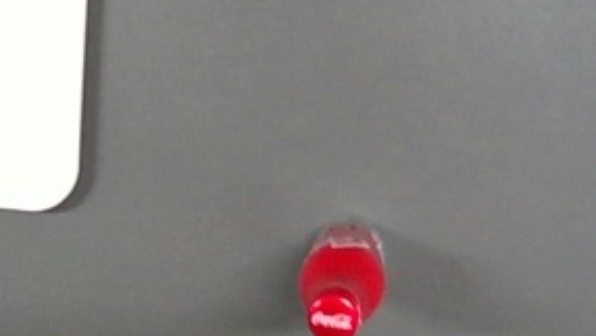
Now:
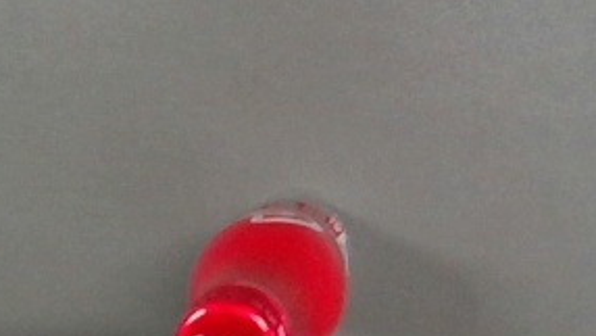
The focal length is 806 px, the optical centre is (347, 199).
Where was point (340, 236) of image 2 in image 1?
[378, 244]
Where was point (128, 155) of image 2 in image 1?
[240, 198]
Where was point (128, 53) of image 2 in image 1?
[237, 132]
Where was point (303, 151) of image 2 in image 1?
[353, 189]
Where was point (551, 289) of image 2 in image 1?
[517, 268]
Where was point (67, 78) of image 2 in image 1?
[199, 151]
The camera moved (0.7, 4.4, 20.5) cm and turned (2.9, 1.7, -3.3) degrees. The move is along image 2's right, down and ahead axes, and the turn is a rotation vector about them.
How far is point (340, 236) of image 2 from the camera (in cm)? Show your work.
Same point in image 1: (378, 244)
Lens distortion: small
Without the rotation = (378, 244) rotated by (-2.9, -1.7, 3.3) degrees = (350, 286)
Parallax in y = 286 - 236 = 50 px
Pixels from centre = 286 - 199 = 87 px
Depth = (focal length × move down - pixels from centre × move ahead) / parallax = (806 × 4.4 - 87 × 20.5) / 50 = (3546.4 - 1783.5) / 50 = 1762.9 / 50 = 35.3 cm
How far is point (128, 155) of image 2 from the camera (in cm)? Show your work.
Same point in image 1: (240, 198)
Lens distortion: small
Without the rotation = (240, 198) rotated by (-2.9, -1.7, 3.3) degrees = (215, 232)
Parallax in x = 215 - 128 = 87 px
Pixels from centre = 215 - 347 = -132 px
Depth = (focal length × move right - pixels from centre × move ahead) / parallax = (806 × 0.7 - (-132) × 20.5) / 87 = (564.2 - (-2706)) / 87 = 3270.2 / 87 = 37.6 cm
